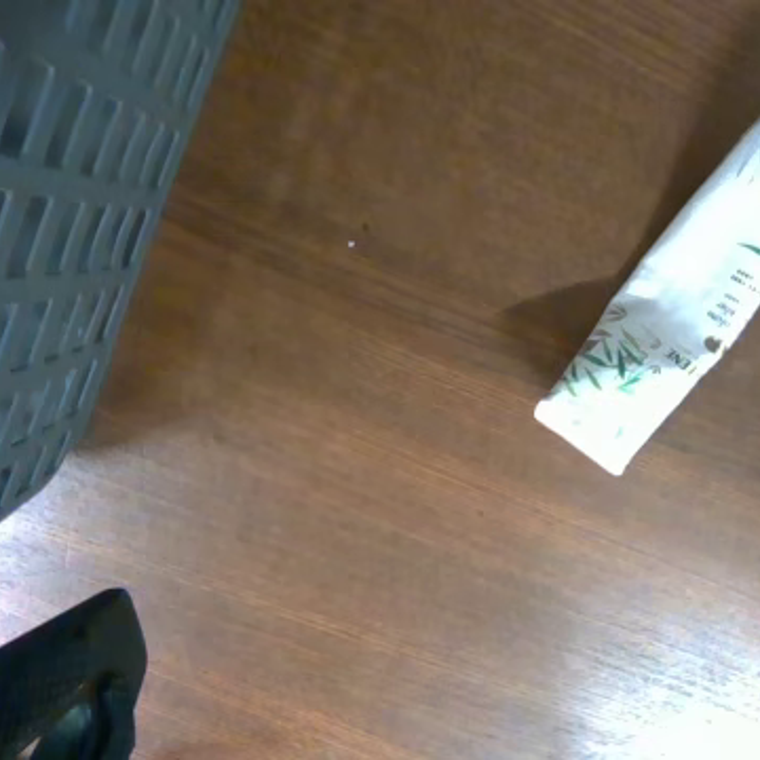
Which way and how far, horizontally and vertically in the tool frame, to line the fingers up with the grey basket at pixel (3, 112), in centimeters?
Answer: left 12.5 centimeters / up 5.7 centimeters
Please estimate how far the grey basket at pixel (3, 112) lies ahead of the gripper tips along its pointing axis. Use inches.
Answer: ~4.7 inches
